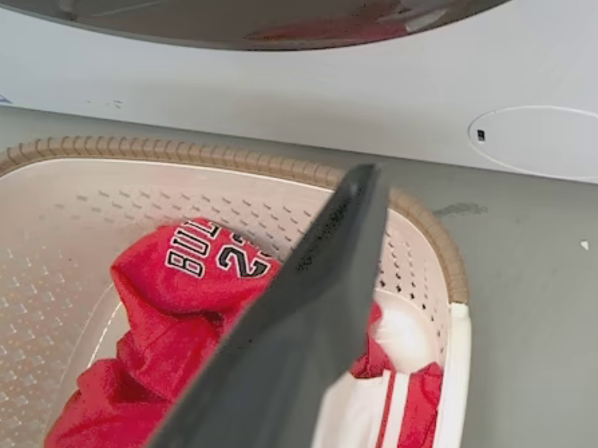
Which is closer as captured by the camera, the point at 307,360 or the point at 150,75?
the point at 307,360

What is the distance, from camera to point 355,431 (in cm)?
41.9

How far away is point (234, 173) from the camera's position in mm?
407

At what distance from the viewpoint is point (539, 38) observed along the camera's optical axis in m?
0.315

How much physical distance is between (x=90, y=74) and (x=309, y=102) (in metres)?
0.161

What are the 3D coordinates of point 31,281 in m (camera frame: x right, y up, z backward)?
(-0.166, -0.034, -0.503)

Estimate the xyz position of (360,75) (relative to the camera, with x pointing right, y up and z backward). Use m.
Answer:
(0.035, 0.090, -0.403)

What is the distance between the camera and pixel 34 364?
516 mm

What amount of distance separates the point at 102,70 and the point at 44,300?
0.520ft

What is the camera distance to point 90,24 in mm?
343

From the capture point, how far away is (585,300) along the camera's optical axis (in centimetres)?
45.8

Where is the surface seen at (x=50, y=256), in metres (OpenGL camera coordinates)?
(-0.157, -0.018, -0.505)

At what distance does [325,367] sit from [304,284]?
0.012 meters

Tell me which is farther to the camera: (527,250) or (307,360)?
(527,250)

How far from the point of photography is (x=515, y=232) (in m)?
0.492

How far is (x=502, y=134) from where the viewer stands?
425 millimetres

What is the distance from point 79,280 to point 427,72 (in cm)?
29.2

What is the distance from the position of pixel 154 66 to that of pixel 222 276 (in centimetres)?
14.6

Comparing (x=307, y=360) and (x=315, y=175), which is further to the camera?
(x=315, y=175)

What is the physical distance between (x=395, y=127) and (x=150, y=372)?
21.6 centimetres

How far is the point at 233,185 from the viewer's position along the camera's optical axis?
0.421 metres
